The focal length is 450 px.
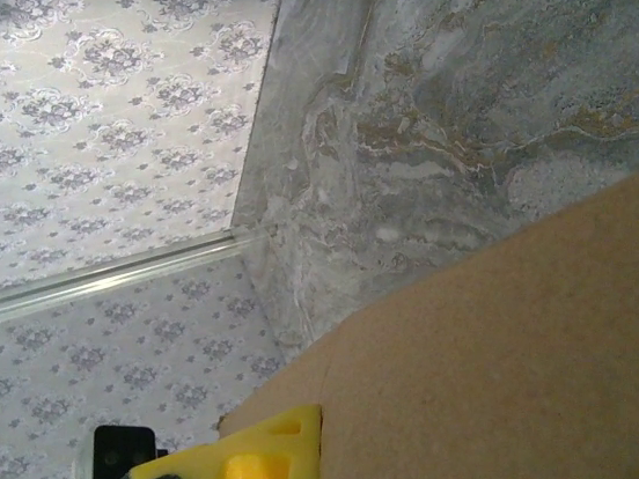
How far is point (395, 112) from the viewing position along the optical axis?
1.113ft

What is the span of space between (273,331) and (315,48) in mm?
492

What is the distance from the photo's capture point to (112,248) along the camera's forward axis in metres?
0.726

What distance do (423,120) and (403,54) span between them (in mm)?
48

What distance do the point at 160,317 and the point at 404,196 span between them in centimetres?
55.8

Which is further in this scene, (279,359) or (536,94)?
(279,359)

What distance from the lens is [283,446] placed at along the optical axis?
71 millimetres

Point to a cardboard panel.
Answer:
[502, 368]

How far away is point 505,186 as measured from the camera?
10.57 inches

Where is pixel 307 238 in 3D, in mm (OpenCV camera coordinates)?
(-15, 0, 543)

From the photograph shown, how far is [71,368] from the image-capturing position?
0.694 metres

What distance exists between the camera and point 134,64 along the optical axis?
1.468ft

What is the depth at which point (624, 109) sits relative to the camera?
200 millimetres

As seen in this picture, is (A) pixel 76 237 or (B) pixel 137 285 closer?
(A) pixel 76 237

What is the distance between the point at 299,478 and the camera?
6.1 cm

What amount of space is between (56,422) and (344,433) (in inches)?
29.14

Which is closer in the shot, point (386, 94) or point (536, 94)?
point (536, 94)

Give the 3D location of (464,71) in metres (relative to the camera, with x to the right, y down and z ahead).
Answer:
(0.087, -0.101, 0.273)
